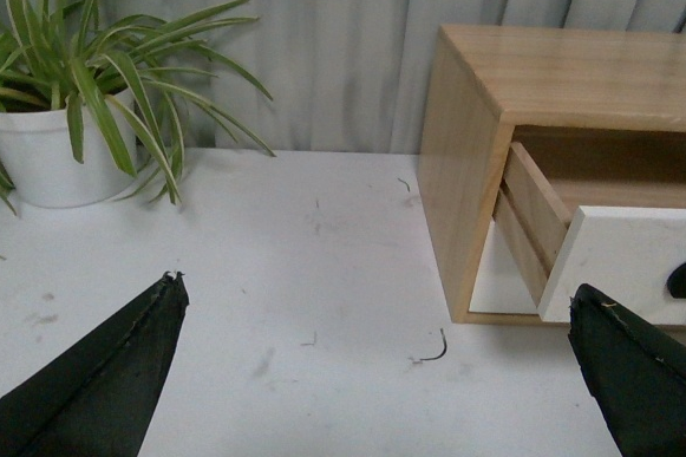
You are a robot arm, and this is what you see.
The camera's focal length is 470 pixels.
- Would a 20cm advance of the TCP along its approach vector fall short of the drawer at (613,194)?
- yes
- The drawer, left or right of the fingertips, and how much? No need to be exact. Reply in plain English.
- The sideways correction needed to align the end effector with the drawer is 23cm right.
